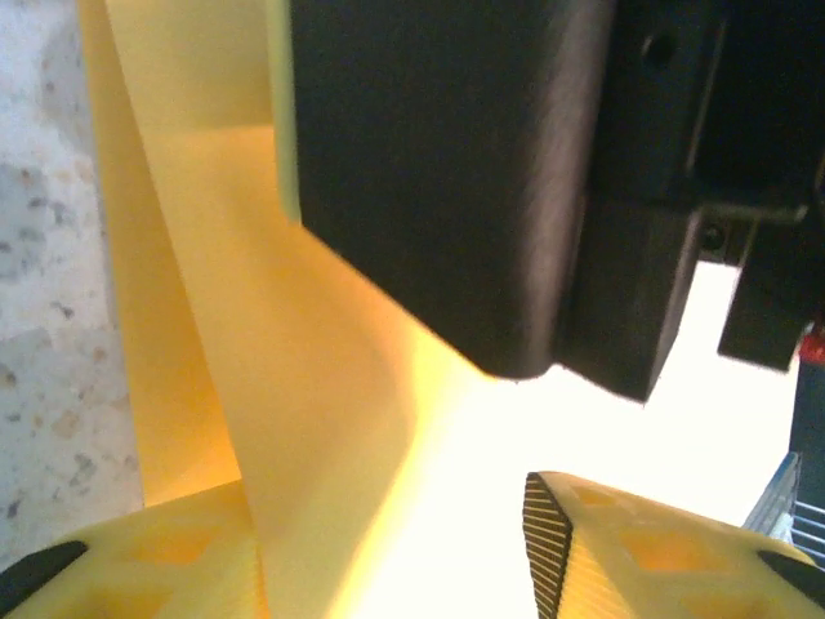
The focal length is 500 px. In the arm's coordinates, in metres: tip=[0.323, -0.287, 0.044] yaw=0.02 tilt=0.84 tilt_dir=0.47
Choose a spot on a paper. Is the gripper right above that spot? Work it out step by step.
Paper: at (232, 321)
Spot straight below the gripper: (331, 448)
Error right in the picture ≈ -0.021 m
Error up in the picture ≈ 0.031 m
Picture right, in the arm's axes = (cos(yaw), sin(yaw)) = (cos(0.02), sin(0.02)) = (1.000, 0.020)
Picture up, in the arm's axes = (-sin(yaw), cos(yaw)) = (-0.020, 1.000)
Move = error right * picture right + error up * picture up = -0.021 * (1.000, 0.020) + 0.031 * (-0.020, 1.000) = (-0.022, 0.031) m
New position = tip + move = (0.323, -0.287) + (-0.022, 0.031) = (0.301, -0.256) m
Distance to move = sqrt((-0.022)^2 + 0.031^2) = 0.038 m
Lined up (within 0.02 m)? 0.038 >= 0.02, so no
